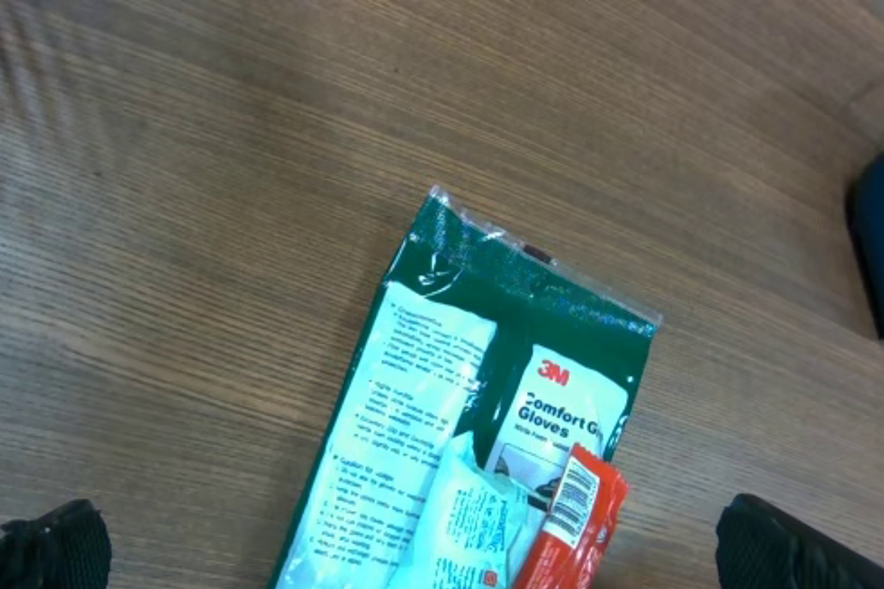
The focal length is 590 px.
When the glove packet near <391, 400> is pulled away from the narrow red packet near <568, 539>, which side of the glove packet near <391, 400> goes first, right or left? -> left
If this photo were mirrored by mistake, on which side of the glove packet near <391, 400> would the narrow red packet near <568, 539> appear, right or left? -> left
